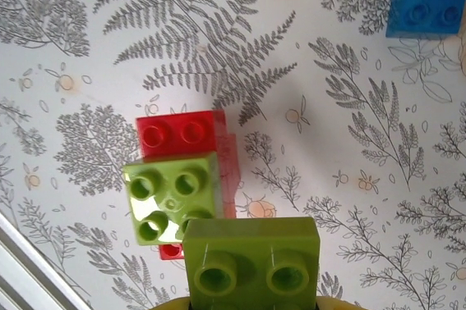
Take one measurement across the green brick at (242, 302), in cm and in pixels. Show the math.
Real size ≈ 3.2 cm
Edge pixels: (191, 302), (315, 302)
Apparent size = 315 - 191 = 124 px
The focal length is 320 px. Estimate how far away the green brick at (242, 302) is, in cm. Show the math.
Depth = focal length × real size / apparent size = 320 × 3.2 / 124 = 8.3 cm
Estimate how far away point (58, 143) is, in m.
0.212
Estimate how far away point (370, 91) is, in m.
0.193
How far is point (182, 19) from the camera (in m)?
0.188
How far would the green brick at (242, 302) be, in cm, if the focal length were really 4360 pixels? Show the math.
Depth = focal length × real size / apparent size = 4360 × 3.2 / 124 = 112.5 cm
